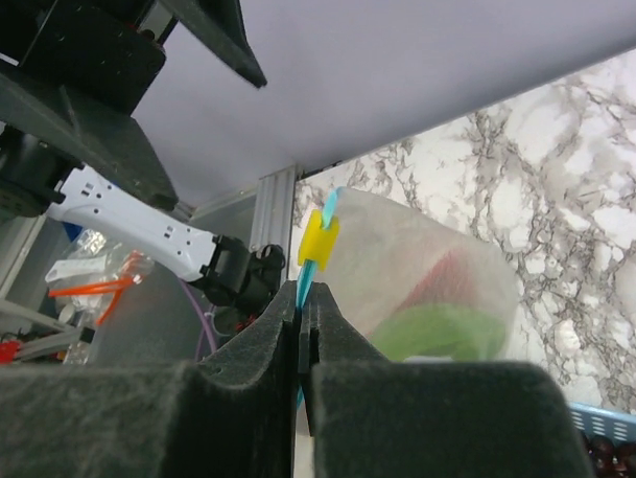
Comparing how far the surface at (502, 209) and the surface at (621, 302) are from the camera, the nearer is the surface at (621, 302).
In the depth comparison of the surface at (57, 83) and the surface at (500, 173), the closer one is the surface at (57, 83).
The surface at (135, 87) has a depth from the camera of 20.6 cm.
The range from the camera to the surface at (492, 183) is 56.7 cm.
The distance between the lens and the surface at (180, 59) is 64.8 cm.
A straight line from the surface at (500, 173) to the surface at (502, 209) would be 6.3 cm long.
